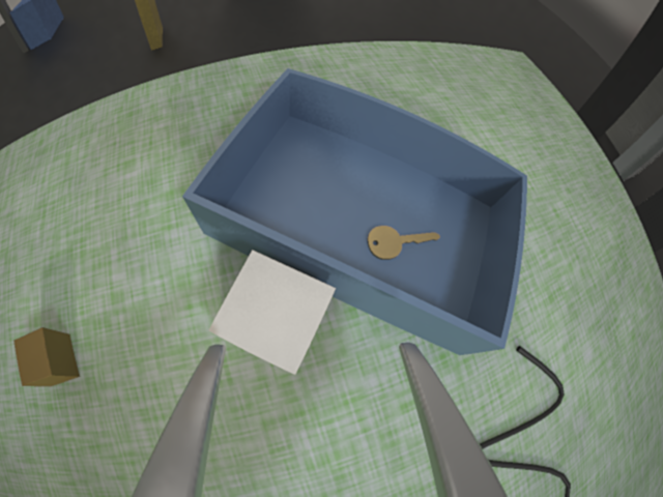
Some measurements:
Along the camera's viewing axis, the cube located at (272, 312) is 5 inches out.
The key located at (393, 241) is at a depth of 8 inches.
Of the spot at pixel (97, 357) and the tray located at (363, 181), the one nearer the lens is the spot at pixel (97, 357).
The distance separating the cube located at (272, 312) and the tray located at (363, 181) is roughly 5 inches.
